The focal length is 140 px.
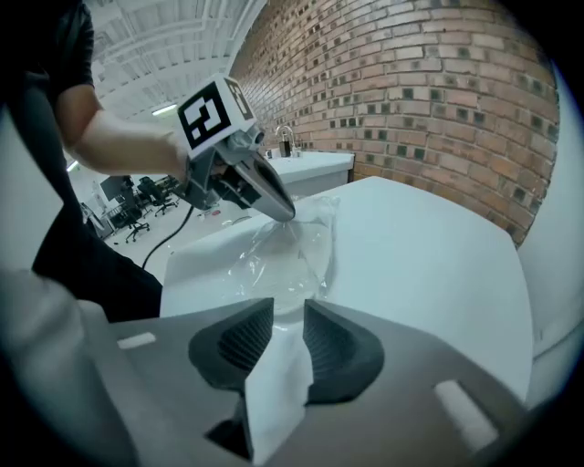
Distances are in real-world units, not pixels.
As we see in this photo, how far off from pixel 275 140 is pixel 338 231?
1.421 metres

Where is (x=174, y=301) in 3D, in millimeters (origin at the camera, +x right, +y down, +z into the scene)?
(-179, 110, 162)

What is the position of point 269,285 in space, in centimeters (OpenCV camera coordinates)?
(-2.7, 7.4, 17.4)

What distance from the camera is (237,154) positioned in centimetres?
14.0

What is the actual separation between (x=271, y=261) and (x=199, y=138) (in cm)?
18.4

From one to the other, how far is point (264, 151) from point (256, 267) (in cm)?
180.7

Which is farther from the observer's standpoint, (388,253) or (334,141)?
(334,141)

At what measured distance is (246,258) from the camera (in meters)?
0.224

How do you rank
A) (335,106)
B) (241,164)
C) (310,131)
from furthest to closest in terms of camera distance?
1. (310,131)
2. (335,106)
3. (241,164)

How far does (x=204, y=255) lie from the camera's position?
0.240m

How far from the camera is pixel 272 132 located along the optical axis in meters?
1.266

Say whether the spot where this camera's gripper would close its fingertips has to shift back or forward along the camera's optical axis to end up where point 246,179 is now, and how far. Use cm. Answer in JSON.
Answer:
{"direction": "forward", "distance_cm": 3.7}

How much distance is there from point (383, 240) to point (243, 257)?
0.255m

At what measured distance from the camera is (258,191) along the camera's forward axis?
156 millimetres

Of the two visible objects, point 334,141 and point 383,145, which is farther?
point 334,141

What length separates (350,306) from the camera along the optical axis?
0.472 ft

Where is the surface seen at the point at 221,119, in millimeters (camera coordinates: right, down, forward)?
(-63, -102, 98)

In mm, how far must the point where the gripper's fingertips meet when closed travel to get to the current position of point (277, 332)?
59

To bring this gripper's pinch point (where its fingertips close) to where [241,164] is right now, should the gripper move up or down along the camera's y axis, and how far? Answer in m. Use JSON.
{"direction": "up", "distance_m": 0.127}

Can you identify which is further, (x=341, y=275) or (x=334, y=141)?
(x=334, y=141)

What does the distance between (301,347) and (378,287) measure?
0.121 meters

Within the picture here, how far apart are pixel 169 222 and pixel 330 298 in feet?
10.675

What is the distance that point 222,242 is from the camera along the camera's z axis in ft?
0.882

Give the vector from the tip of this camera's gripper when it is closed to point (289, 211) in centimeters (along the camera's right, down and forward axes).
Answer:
(0.7, -8.0, 8.4)

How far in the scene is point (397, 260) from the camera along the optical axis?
0.185 metres

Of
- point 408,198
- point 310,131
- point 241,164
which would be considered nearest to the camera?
point 241,164

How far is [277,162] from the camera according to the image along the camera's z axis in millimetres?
844
